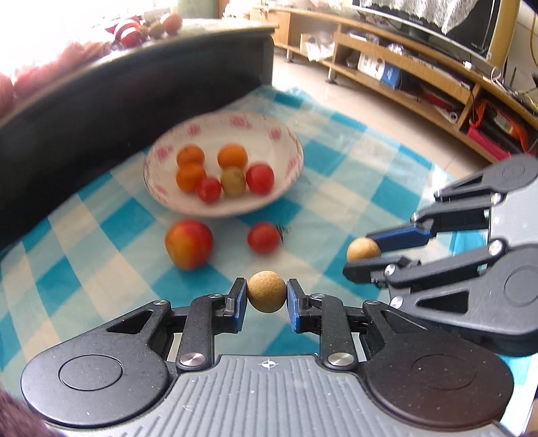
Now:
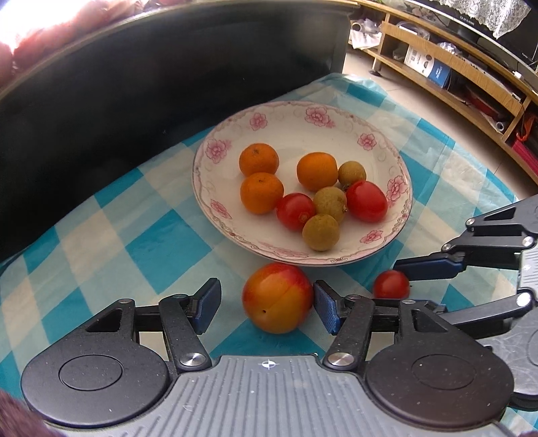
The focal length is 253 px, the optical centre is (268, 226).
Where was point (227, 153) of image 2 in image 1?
[169, 154]
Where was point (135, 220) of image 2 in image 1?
[106, 206]
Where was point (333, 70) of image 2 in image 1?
[263, 83]
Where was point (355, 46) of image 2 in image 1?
[310, 58]
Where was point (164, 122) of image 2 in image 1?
[127, 136]
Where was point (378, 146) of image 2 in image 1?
[283, 137]
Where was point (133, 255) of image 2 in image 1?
[104, 230]
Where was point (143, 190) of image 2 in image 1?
[112, 186]
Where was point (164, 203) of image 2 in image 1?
[127, 193]
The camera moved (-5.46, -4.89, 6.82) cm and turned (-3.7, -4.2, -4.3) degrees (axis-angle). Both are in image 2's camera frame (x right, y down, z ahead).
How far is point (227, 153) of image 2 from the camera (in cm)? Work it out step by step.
Same point in image 1: (169, 154)
Lens distortion: too large to triangulate
Depth by eye: about 21.7 cm
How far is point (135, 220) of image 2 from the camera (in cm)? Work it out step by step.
Same point in image 1: (106, 206)
Lens distortion: too large to triangulate
Depth by eye: about 19.6 cm
